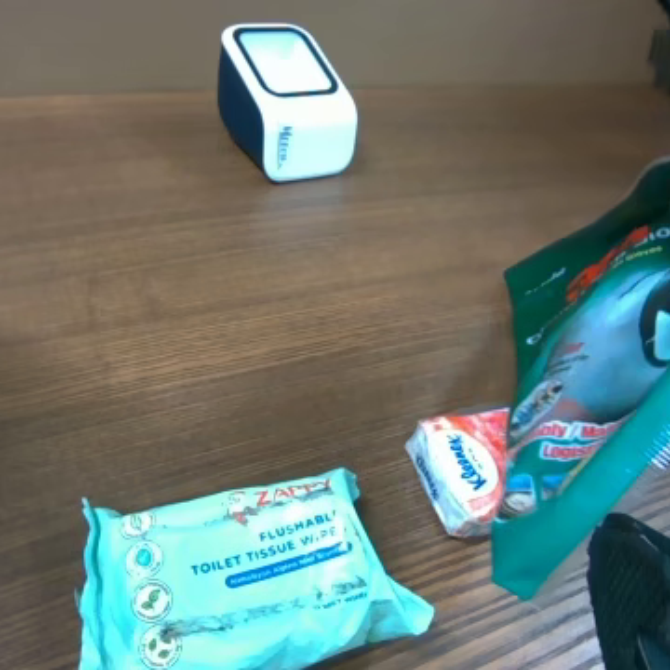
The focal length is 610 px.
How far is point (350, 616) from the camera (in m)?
0.218
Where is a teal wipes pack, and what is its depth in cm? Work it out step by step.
Pixel: (239, 583)
Opposite edges: (79, 598), (378, 561)
Apparent size = √((378 - 79)² + (598 - 561)²) = 301 px
Actual size ≈ 11.0 cm
Depth = focal length × actual size / apparent size = 610 × 11.0 / 301 = 22.3 cm
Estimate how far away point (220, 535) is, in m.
0.230
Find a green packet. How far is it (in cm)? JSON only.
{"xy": [648, 345], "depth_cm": 24.4}
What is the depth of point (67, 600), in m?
0.235
